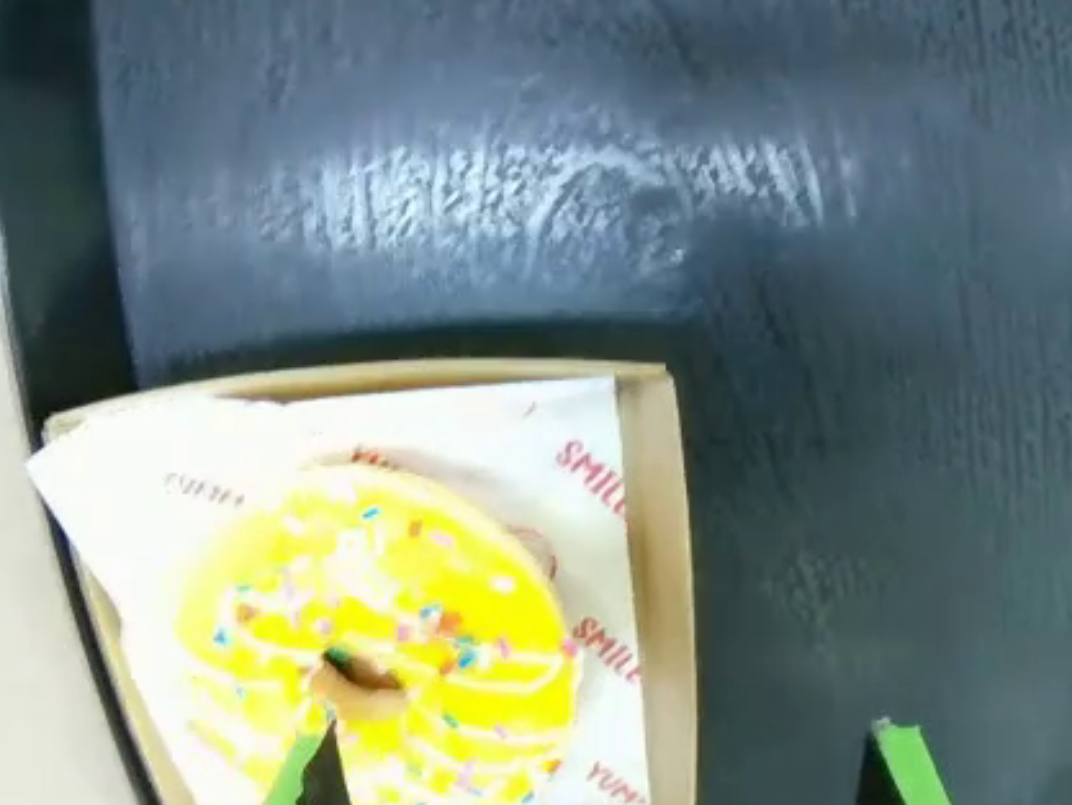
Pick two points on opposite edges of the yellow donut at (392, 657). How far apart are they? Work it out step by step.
Physical size ≈ 8.3 cm
Opposite edges: (199, 563), (564, 742)
Size in the image = √((564 - 199)² + (742 - 563)²) = 407 px
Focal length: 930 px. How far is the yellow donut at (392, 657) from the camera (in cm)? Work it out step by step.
Depth = focal length × physical size / size in the image = 930 × 8.3 / 407 = 19.0 cm
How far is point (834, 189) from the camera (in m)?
0.178
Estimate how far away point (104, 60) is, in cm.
17.4
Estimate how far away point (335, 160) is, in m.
0.181
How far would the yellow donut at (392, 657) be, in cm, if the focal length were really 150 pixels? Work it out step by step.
Depth = focal length × physical size / size in the image = 150 × 8.3 / 407 = 3.1 cm
